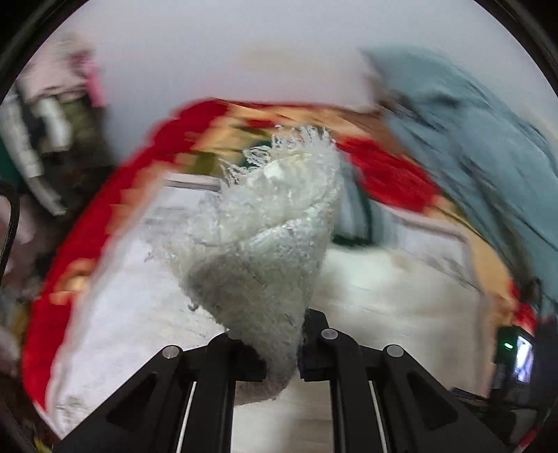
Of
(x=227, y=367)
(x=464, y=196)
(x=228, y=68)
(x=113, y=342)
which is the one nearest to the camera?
(x=227, y=367)

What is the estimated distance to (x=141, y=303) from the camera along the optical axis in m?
0.379

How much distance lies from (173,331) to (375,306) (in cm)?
38.8

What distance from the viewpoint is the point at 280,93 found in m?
0.923

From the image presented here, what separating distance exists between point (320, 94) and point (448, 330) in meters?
1.077

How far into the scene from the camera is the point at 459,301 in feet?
1.171

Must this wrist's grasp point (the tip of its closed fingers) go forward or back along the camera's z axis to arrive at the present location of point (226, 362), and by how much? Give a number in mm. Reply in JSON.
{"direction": "back", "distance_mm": 69}

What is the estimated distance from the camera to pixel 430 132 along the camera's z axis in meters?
0.554

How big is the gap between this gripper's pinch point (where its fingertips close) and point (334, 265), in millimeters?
298

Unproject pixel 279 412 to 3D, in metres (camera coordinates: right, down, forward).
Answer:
(-0.003, 0.292, 0.258)

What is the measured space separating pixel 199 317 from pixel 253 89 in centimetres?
105.5

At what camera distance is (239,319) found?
0.070m

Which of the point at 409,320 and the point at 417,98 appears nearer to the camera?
the point at 409,320

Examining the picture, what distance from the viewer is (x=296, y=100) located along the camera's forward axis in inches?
37.00

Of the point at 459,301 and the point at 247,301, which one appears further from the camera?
the point at 459,301

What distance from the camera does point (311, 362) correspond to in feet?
0.221

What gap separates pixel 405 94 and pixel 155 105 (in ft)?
4.417

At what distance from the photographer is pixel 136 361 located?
0.970 feet

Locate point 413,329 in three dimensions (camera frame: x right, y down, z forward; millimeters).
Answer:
(255, 188, 326)

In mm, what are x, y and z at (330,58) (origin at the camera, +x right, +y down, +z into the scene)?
(225, -814, 737)

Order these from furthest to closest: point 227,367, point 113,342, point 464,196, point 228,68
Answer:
point 228,68 > point 464,196 > point 113,342 > point 227,367

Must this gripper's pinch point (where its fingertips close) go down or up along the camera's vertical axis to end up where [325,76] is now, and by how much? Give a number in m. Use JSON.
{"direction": "up", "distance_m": 0.784}

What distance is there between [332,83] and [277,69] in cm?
27.5

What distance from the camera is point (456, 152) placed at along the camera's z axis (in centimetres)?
48.6

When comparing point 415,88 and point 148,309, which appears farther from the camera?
point 415,88

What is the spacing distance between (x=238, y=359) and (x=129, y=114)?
65.03 inches

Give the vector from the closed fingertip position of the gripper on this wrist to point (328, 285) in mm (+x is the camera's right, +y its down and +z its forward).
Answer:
(88, 67, 260)
